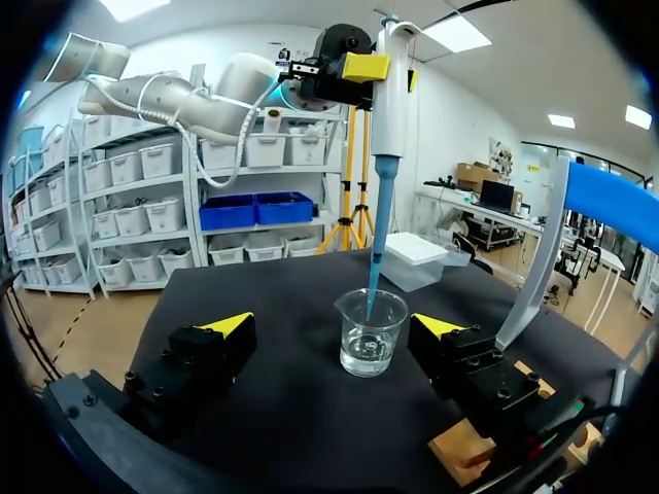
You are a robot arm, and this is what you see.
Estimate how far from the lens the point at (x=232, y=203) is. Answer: 1.791 m.
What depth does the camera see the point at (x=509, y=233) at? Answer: 2.715 m.
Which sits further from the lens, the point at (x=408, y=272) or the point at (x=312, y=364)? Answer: The point at (x=408, y=272).
